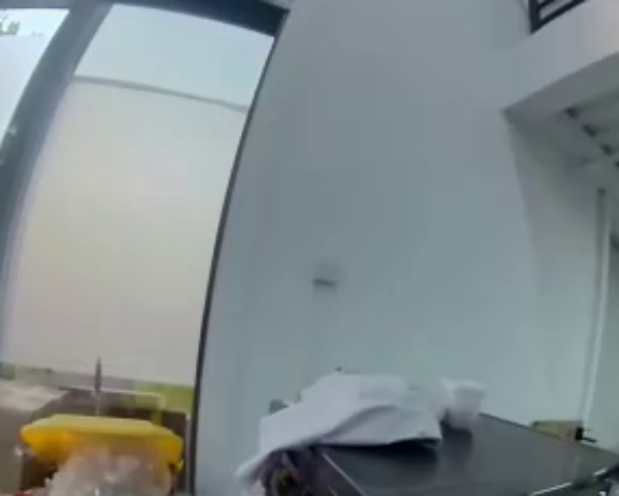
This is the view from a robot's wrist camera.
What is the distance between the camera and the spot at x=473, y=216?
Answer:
I'd estimate 142.0cm.
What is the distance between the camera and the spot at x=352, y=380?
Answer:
I'd estimate 51.4cm.
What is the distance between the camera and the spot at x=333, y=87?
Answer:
I'd estimate 132.4cm.
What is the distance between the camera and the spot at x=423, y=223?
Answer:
I'd estimate 132.8cm.
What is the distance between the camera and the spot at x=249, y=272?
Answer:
I'd estimate 109.2cm.
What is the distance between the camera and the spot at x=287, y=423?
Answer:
I'd estimate 41.4cm.
